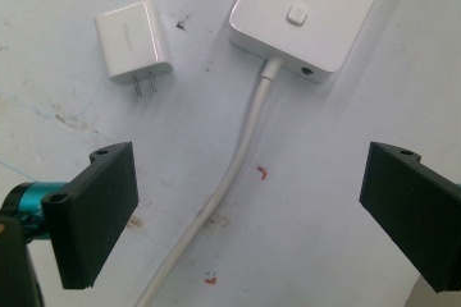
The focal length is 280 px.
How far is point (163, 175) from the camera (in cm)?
22.5
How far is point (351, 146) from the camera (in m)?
0.217
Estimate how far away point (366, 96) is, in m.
0.216
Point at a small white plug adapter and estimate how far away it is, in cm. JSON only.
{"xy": [135, 47], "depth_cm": 19.9}
